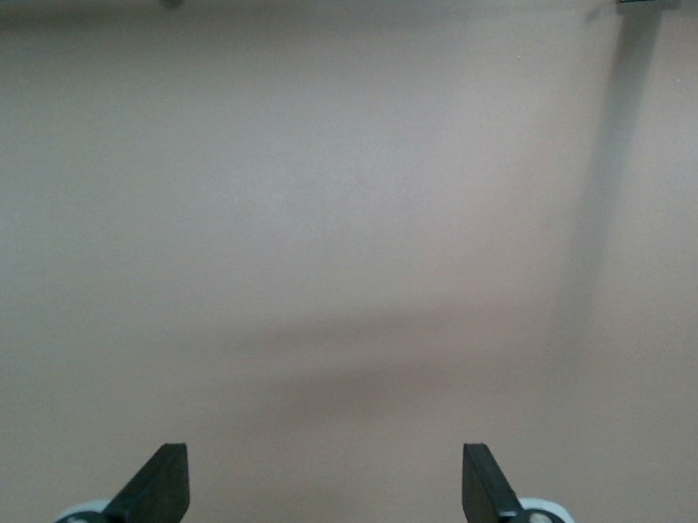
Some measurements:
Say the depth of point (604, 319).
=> 59.3cm.
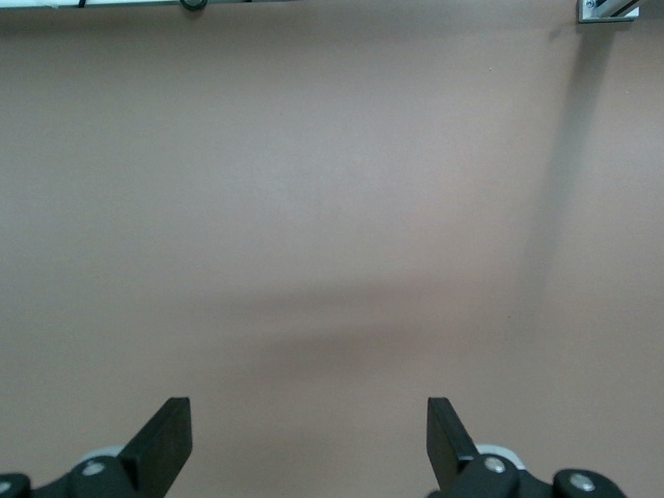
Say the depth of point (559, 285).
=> 59.7cm.
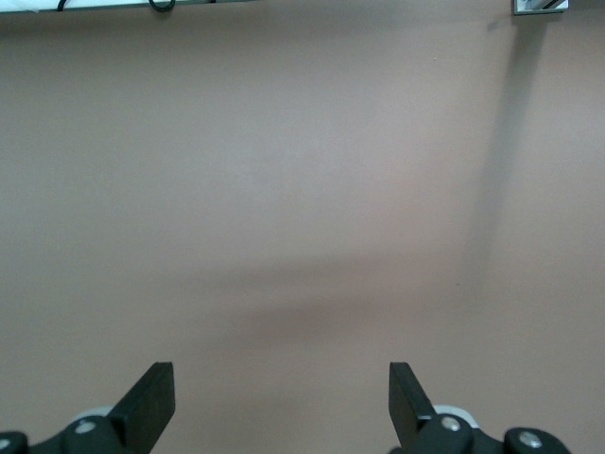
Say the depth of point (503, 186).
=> 58.4cm.
